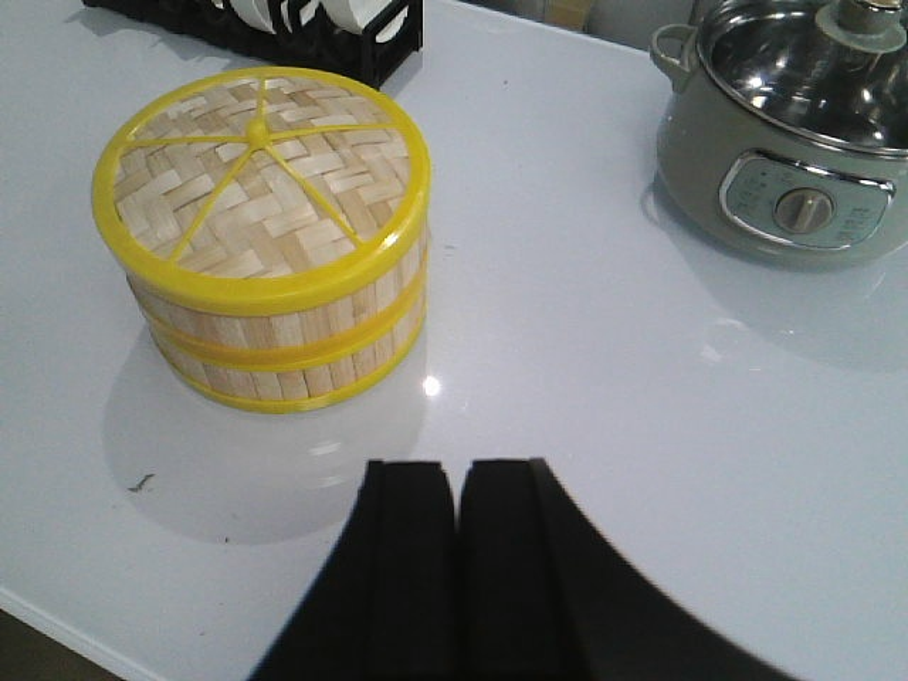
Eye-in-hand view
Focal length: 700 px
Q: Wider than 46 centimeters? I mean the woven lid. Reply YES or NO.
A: NO
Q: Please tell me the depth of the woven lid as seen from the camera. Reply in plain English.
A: Roughly 43.8 centimeters.
